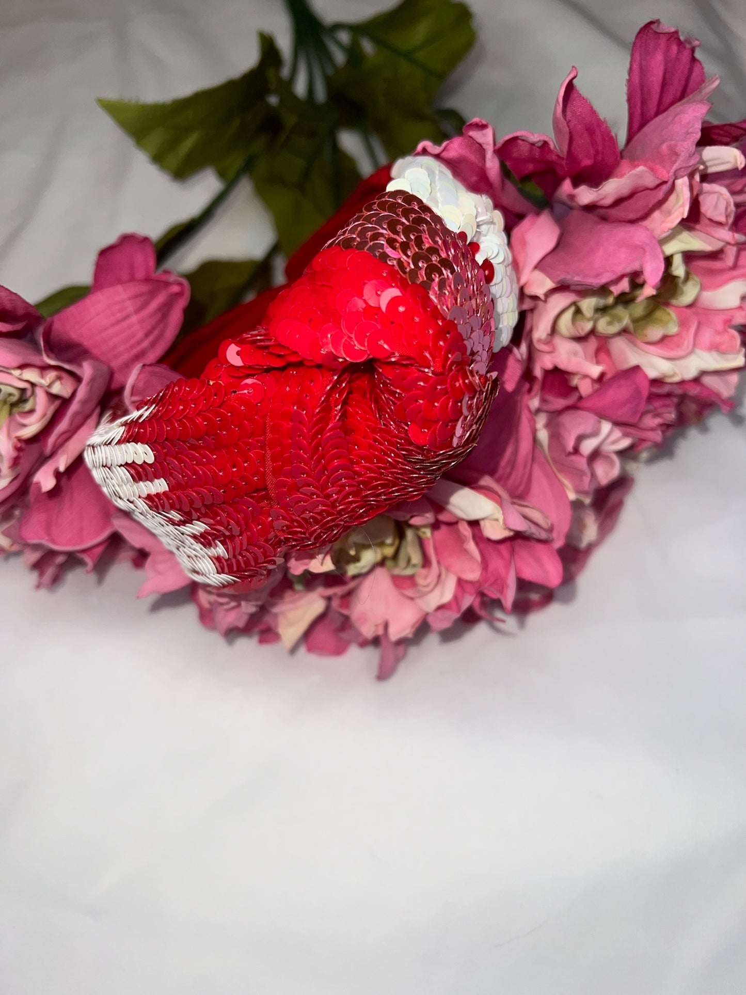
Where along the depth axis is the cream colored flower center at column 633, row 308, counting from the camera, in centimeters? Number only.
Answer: 38.3
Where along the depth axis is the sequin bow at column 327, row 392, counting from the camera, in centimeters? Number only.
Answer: 31.6
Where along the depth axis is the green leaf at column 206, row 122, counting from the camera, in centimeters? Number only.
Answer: 46.3
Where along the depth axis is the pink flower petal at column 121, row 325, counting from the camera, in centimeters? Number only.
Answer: 38.1
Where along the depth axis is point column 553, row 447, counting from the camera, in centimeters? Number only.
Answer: 39.4
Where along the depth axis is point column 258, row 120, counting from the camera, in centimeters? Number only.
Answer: 47.0
